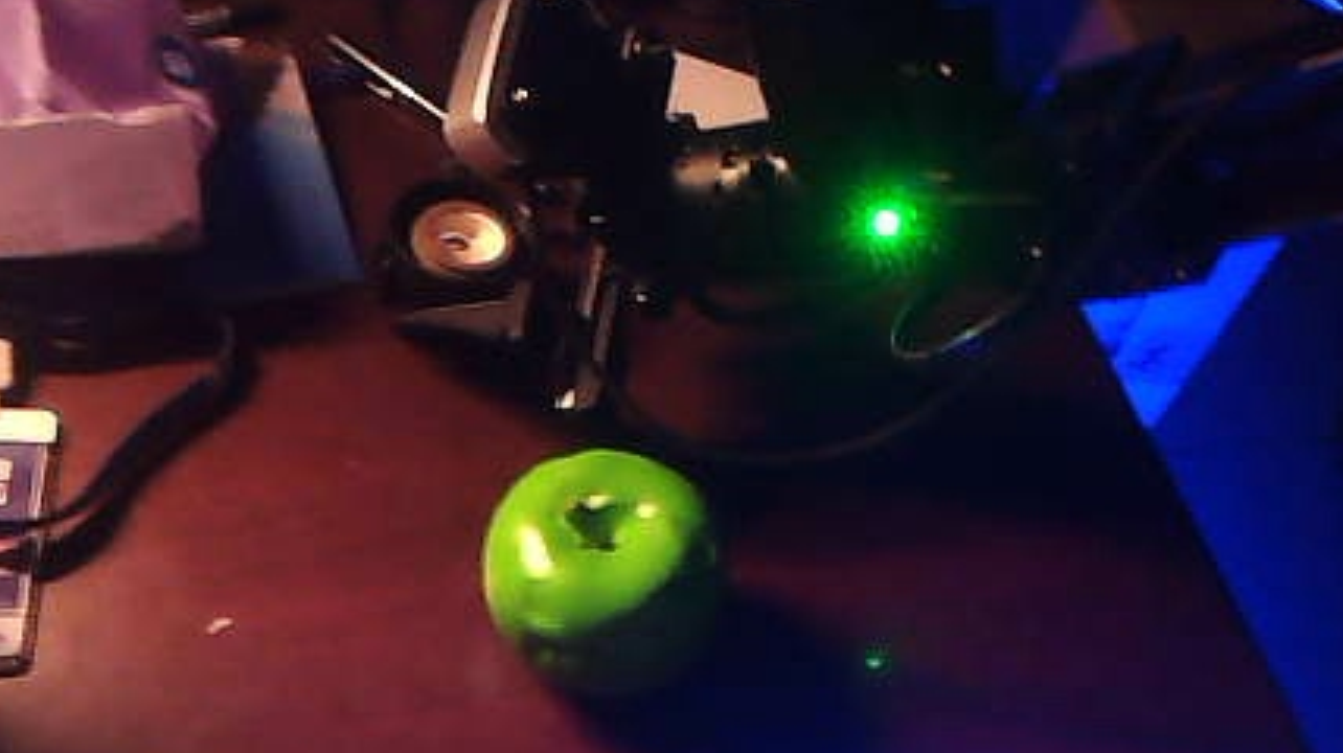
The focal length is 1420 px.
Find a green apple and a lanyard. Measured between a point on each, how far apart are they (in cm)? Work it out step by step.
Green apple: at (604, 572), depth ≈ 44.6 cm
Lanyard: at (120, 497), depth ≈ 52.2 cm
Gap in the image plane ≈ 17.7 cm
Depth gap = 52.2 - 44.6 = 7.6 cm
Distance = √(gap in the image plane² + depth gap²) = √(17.7² + 7.6²) = 19.3 cm
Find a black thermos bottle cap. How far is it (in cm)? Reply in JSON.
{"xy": [462, 249], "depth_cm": 55.6}
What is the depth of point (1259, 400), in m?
1.810
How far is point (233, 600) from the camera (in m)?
0.502
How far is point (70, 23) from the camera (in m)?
0.543
